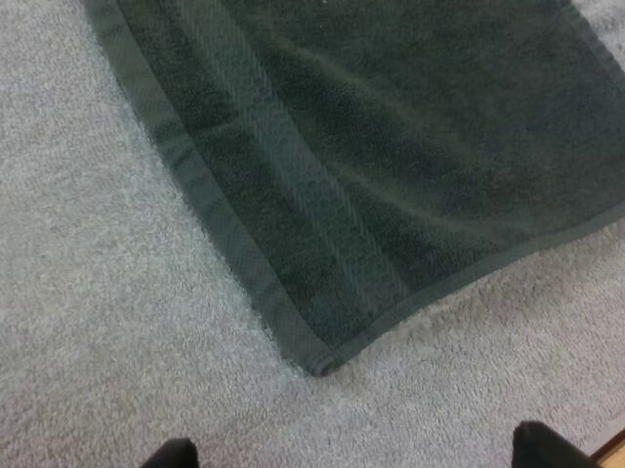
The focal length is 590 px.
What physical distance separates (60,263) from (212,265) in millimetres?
73

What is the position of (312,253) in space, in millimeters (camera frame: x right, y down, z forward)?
(-7, 5, 327)

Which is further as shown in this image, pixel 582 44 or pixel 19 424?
pixel 582 44

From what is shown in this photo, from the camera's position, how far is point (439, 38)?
0.370 metres

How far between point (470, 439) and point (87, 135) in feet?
0.865

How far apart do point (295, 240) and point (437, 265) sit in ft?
0.274

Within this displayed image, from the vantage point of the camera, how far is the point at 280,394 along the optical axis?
0.315 m

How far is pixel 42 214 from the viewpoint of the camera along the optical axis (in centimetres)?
29.4

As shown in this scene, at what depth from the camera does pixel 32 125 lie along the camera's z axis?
29.9 cm

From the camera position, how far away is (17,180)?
0.956ft

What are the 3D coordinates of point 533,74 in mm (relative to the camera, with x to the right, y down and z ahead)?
(134, -110, 386)

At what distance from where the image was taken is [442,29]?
14.59 inches

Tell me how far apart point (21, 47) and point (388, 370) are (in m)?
0.254

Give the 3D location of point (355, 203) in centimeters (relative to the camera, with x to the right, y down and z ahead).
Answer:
(1.7, -2.3, 33.3)

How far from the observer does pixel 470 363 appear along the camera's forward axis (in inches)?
13.51

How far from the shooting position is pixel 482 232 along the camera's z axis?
1.167ft

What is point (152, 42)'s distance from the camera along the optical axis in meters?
0.321

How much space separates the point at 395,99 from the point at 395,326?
13.4cm

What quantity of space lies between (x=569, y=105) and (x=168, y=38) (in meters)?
0.254
